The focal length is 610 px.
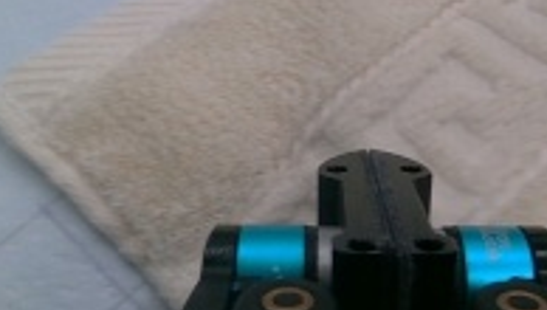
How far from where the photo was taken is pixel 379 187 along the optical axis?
0.09m

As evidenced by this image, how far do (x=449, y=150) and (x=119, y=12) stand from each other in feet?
0.26

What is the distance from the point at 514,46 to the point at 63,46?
0.339 ft

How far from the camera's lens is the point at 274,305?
2.83 inches

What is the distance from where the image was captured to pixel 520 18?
14.8 centimetres

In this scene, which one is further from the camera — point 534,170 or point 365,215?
point 534,170

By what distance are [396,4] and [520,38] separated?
0.102 ft

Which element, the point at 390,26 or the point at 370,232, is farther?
the point at 390,26

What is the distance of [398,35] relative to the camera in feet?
0.47

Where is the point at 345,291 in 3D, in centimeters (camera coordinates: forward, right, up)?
(7.7, 0.9, -1.7)

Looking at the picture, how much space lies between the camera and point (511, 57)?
14.2 cm

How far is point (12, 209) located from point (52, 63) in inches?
1.35

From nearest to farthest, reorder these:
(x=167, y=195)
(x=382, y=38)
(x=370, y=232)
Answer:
(x=370, y=232) < (x=167, y=195) < (x=382, y=38)

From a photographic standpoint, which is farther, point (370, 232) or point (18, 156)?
point (18, 156)

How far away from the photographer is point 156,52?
13.7 centimetres

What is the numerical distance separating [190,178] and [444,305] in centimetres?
6.2

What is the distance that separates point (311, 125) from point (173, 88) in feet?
0.10

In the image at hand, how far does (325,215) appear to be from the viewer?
97 millimetres

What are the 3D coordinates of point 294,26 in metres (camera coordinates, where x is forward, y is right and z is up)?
(0.143, 0.005, 0.030)

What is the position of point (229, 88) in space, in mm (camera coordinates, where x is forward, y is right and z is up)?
(134, -9, 14)

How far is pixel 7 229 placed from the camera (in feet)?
0.38

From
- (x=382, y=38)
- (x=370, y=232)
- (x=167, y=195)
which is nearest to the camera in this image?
(x=370, y=232)

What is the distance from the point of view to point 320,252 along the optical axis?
8.2cm
